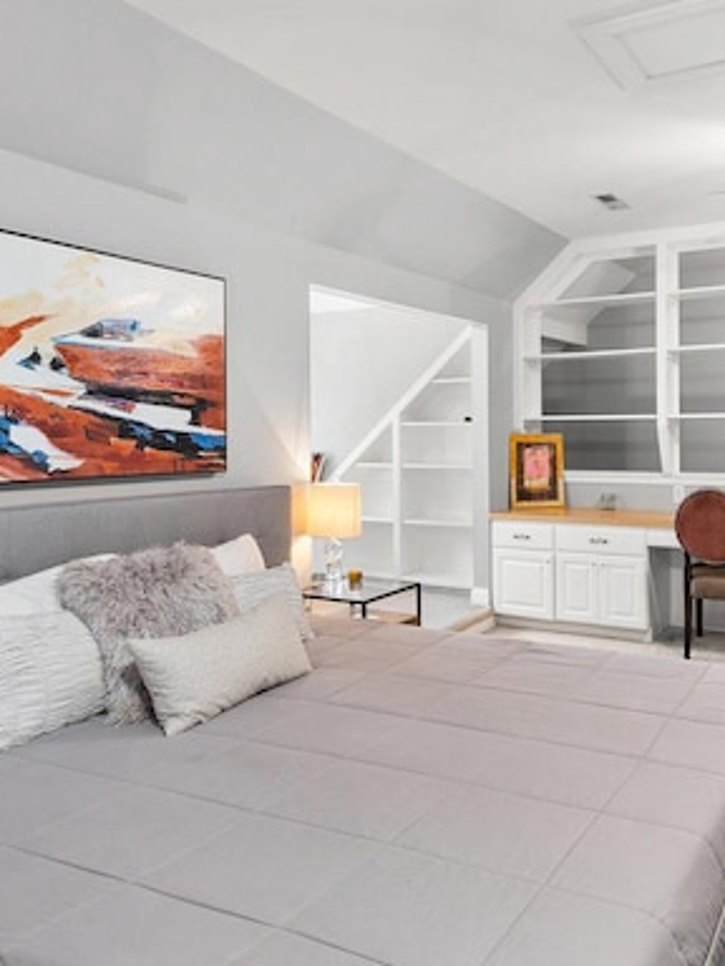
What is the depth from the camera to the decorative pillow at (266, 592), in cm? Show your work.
Edge pixels: (281, 565), (306, 642)
Actual size across the line of sight ≈ 26.8 cm
Size in pixels = √((306 - 281)² + (642 - 565)²) = 81 px
Focal length ≈ 910 px
Depth = focal length · actual size / size in pixels = 910 · 26.8 / 81 = 301.1 cm
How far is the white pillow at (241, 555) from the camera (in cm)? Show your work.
Edge pixels: (219, 567), (261, 549)
Actual size across the line of sight ≈ 16.4 cm
Size in pixels = √((261 - 219)² + (567 - 549)²) = 46 px
Depth = focal length · actual size / size in pixels = 910 · 16.4 / 46 = 324.4 cm
